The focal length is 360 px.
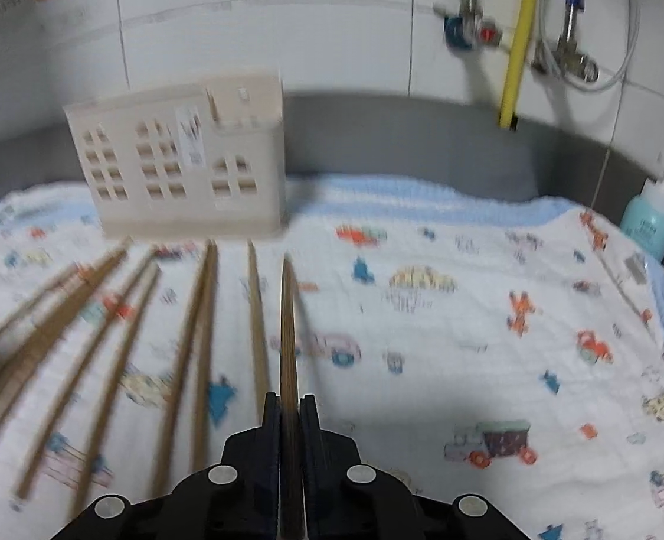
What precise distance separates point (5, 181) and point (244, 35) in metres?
0.40

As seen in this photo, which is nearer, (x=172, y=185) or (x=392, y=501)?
(x=392, y=501)

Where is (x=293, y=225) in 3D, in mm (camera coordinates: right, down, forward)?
(-36, -42, 342)

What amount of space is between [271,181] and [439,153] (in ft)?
0.72

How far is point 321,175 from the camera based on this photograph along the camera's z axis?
0.41 metres

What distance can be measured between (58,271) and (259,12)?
0.34 m

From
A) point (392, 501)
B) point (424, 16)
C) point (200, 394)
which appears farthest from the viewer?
point (424, 16)

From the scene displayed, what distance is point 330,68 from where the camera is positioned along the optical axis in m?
0.37

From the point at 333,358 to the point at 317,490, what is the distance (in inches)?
5.89

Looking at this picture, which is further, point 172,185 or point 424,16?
point 424,16

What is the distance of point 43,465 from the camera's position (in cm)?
13.3

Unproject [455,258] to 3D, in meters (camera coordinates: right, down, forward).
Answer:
(0.110, -0.012, 0.312)

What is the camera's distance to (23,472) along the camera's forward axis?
125 mm

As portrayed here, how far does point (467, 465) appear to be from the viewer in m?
0.16

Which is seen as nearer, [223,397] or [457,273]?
[223,397]

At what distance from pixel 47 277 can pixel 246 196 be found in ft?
0.68

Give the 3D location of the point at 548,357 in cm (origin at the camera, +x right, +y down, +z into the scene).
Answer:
(15.9, 5.7, 22.4)

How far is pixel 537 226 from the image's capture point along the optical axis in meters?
0.38

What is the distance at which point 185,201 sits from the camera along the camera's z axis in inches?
11.52

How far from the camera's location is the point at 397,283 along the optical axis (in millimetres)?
279

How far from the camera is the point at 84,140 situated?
25.6 cm

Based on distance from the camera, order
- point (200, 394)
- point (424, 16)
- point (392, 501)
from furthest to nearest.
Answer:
point (424, 16) > point (200, 394) > point (392, 501)

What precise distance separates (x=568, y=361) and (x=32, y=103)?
2.172 feet
